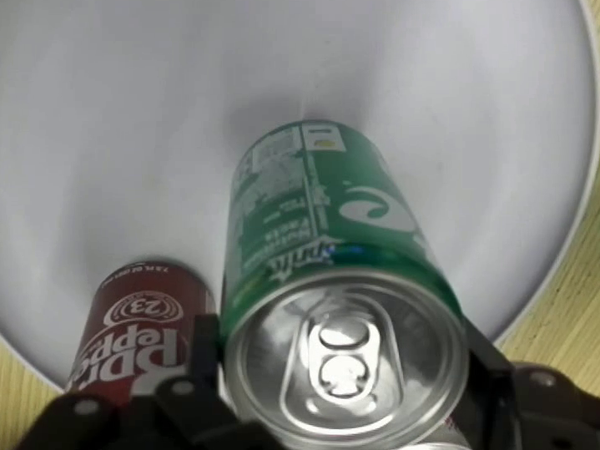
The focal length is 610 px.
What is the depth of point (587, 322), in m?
0.298
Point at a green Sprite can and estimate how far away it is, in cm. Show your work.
Position in the image: (340, 316)
Edge pixels: (224, 297), (446, 282)
Apparent span = sqrt((446 - 224)**2 + (297 - 282)**2) = 223 px
Real span ~ 5.2 cm
Distance = focal length * real span / apparent span = 610 * 5.2 / 223 = 14.2 cm
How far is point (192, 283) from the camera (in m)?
0.262
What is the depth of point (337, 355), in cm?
14.0
